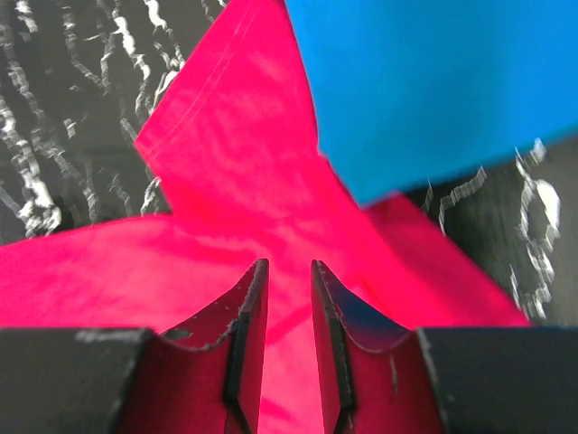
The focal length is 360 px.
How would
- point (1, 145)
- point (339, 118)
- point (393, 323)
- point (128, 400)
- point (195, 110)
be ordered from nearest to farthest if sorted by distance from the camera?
point (128, 400) < point (393, 323) < point (339, 118) < point (195, 110) < point (1, 145)

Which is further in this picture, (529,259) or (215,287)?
(215,287)

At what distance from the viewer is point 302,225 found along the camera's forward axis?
0.873ft

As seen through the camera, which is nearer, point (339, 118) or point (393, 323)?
point (393, 323)

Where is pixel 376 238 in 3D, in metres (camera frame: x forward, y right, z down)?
(0.242, 0.057, 0.012)

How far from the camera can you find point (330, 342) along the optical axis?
0.087 m

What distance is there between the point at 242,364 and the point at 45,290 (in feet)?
1.316

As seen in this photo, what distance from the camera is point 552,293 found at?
0.733ft

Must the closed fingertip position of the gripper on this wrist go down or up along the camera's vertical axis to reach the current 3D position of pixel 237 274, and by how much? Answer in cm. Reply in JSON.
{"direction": "down", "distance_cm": 2.5}

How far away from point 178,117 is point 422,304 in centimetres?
23.1

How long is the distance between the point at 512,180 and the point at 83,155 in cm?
34.7

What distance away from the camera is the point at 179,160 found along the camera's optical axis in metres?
0.289

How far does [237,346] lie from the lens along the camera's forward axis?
0.077m

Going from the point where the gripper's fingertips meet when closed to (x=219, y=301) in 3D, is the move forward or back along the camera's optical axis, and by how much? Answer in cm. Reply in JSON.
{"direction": "back", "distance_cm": 5.1}

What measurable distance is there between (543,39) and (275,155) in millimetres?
165

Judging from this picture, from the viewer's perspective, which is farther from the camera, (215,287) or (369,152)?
(215,287)

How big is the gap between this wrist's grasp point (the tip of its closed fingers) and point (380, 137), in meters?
0.087

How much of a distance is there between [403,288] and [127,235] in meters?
0.246

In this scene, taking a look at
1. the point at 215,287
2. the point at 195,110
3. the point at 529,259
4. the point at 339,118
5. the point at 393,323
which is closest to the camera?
the point at 393,323

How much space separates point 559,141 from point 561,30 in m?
0.075

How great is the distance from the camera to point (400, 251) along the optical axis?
0.239 m

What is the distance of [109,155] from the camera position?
313 mm

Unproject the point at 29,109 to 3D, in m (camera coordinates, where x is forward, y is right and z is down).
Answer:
(0.332, -0.250, -0.105)

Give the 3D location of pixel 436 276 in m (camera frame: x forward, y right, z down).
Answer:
(0.239, 0.098, 0.037)

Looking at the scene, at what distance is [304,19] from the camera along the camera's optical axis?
0.189 meters

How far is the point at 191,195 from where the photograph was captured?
293 mm

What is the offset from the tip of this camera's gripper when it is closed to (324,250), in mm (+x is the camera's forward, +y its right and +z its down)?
(116, 26, 3)
